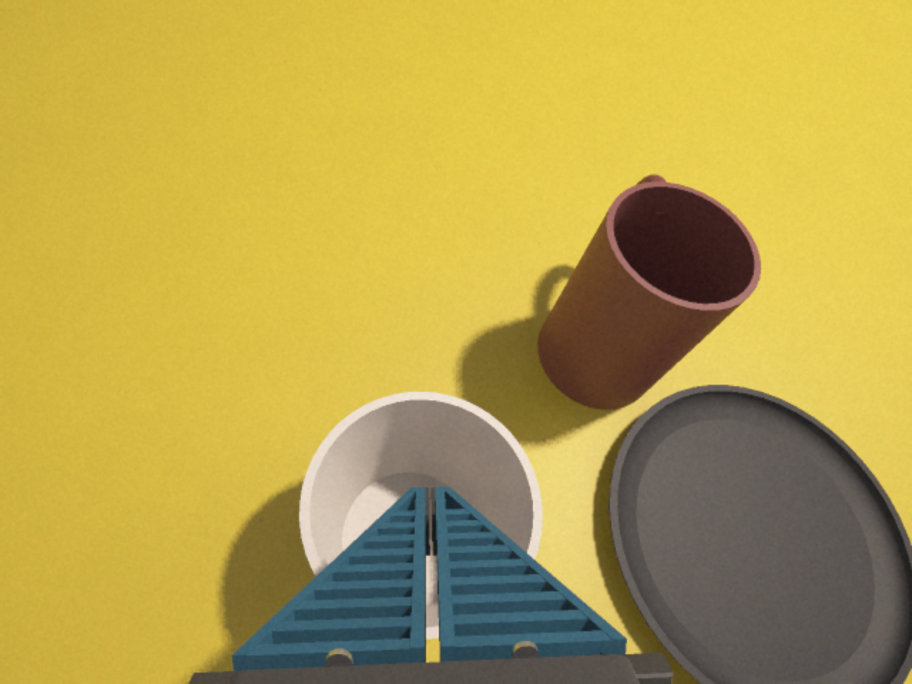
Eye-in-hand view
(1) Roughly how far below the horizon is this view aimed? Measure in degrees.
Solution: 59 deg
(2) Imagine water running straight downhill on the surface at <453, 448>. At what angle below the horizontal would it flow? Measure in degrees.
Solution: 80 deg
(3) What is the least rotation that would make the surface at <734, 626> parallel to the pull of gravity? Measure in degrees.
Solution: 90 deg
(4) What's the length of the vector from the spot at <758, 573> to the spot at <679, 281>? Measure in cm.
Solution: 15.1 centimeters
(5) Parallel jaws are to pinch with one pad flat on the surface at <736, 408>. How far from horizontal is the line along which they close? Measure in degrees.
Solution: 70 deg
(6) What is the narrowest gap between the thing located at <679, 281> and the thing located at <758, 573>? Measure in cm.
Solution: 0.8 centimeters
